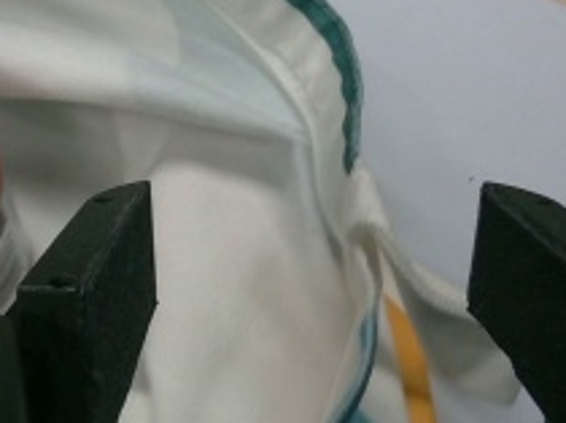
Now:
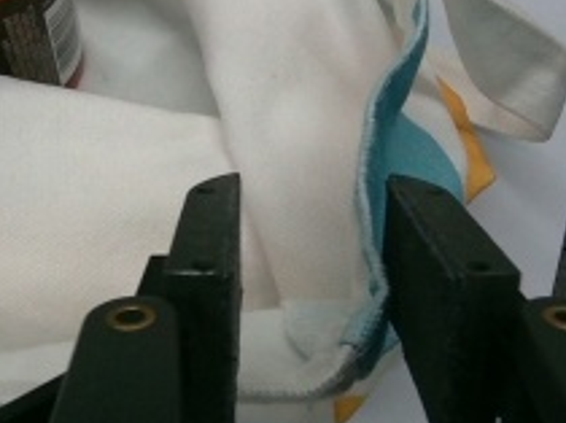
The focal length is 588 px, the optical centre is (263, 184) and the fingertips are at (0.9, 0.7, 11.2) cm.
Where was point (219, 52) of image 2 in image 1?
[160, 320]
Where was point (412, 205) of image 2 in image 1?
out of view
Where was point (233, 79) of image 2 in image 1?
[170, 357]
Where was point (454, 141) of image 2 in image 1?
out of view
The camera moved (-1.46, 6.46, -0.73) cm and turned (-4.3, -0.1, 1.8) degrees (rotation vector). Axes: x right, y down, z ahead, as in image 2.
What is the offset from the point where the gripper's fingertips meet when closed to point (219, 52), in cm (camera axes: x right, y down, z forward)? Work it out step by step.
Same point in image 1: (160, 320)
Lens distortion: small
Corrected for the turn = (160, 320) rotated by (4.3, 0.1, -1.8) degrees = (166, 277)
Shift in y = 277 - 52 = 225 px
Pixels from centre = 277 - 184 = 93 px
Depth = (focal length * move down - pixels from centre * move ahead) / shift = (588 * 6.46 - 93 * (-0.73)) / 225 = (3798.48 - (-67.89)) / 225 = 3866.37 / 225 = 17.2 cm
Right of the camera = (x - centre x) * depth / focal length = (219 - 263) * 17.2 / 588 = -1.3 cm
Down from the camera = (y - centre y) * depth / focal length = (52 - 184) * 17.2 / 588 = -3.9 cm
From the fingertips = (right, down, depth) - fingertips = (-1.3, -3.9, 17.2) - (0.9, 0.7, 11.2) = (-2.2, -4.6, 6.0) cm
Between the fingers? no
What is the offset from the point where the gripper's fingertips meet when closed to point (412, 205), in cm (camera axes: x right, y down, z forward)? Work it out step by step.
Same point in image 1: out of view, so can't triangulate
Depth by eye: about 9.4 cm
Right of the camera = (x - centre x) * depth / focal length = (412 - 263) * 9.4 / 588 = 2.4 cm
Down from the camera = (y - centre y) * depth / focal length = (205 - 184) * 9.4 / 588 = 0.3 cm
From the fingertips = (right, down, depth) - fingertips = (2.4, 0.3, 9.4) - (0.9, 0.7, 11.2) = (1.5, -0.4, -1.8) cm
Between the fingers? yes
